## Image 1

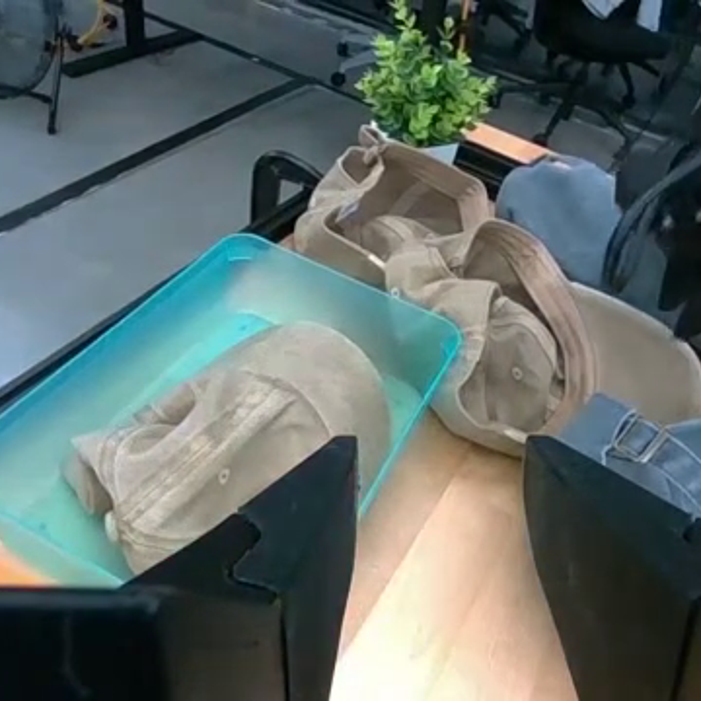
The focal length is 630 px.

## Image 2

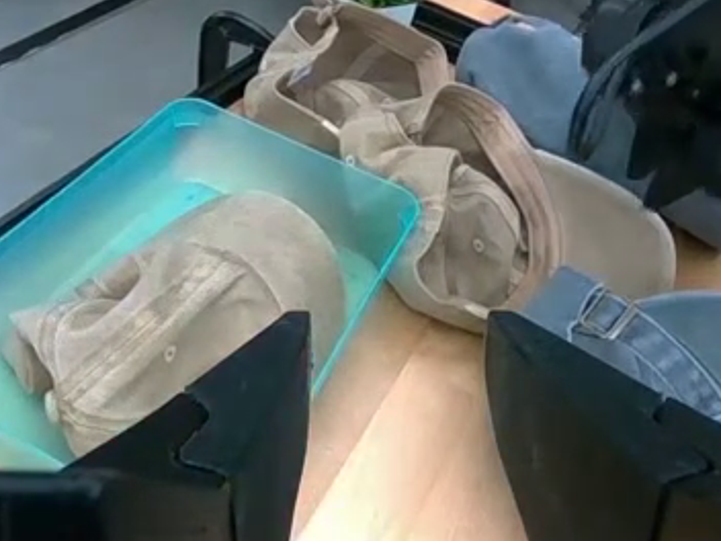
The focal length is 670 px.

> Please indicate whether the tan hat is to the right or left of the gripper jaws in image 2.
Left
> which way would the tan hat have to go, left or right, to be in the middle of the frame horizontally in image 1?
Right
